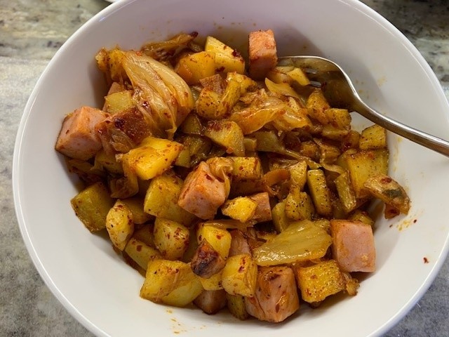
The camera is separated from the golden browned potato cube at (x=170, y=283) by 32 centimetres.
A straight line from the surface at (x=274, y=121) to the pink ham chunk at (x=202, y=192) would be 6 centimetres long.
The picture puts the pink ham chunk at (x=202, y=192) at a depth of 32 centimetres.
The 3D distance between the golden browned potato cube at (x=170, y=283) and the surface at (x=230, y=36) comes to 14 centimetres.
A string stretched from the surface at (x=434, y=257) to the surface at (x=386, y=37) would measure 11 centimetres.
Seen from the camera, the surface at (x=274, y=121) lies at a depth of 36 centimetres.
